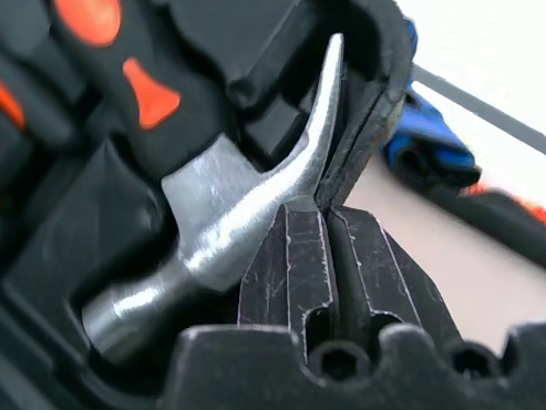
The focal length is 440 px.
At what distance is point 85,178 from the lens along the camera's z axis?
5.79 inches

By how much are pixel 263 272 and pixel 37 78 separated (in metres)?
0.119

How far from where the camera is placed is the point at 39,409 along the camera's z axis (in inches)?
5.74

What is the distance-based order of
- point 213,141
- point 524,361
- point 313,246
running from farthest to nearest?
point 213,141 > point 313,246 > point 524,361

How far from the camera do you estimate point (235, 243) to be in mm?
126

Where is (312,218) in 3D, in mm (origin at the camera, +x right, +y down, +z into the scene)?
(9, 3, 100)

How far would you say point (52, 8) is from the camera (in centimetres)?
14.7

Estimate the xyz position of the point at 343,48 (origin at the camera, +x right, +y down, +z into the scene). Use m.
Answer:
(0.023, -0.050, 0.139)

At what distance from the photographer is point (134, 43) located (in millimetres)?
138

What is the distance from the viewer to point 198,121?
13.3 centimetres

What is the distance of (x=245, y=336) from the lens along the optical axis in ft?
0.212

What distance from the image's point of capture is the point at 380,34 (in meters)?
0.125

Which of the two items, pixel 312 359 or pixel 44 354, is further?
pixel 44 354

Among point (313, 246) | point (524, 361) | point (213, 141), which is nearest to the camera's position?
point (524, 361)

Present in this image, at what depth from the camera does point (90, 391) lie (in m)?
0.144

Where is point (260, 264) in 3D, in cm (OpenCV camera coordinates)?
(-0.2, 1.2, 8.7)

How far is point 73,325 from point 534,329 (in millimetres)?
133

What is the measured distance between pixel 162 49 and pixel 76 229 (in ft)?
0.214

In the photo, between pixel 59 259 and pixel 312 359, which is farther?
pixel 59 259

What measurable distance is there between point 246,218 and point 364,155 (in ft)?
0.131

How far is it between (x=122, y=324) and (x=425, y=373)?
10.7cm

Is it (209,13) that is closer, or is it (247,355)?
(247,355)

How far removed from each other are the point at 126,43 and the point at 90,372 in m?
0.106
